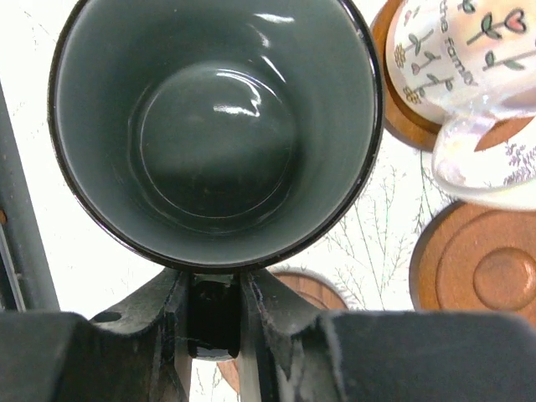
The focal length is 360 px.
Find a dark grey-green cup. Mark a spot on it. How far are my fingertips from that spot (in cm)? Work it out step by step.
Where the fingertips would meet: at (215, 249), depth ~ 14.9 cm
Dark grey-green cup: at (217, 105), depth ~ 14.4 cm
Ahead = object depth - fingertip depth = 14.4 - 14.9 = -0.5 cm
Right of the fingertips ~ 0.1 cm
Down from the fingertips ~ -5.8 cm
Straight-line distance = sqrt(ahead**2 + right**2 + down**2) = sqrt((-0.5)**2 + 0.1**2 + (-5.8)**2) = 5.8 cm
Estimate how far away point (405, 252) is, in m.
0.23
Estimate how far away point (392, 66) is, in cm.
19.9
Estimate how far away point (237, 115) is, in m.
0.14
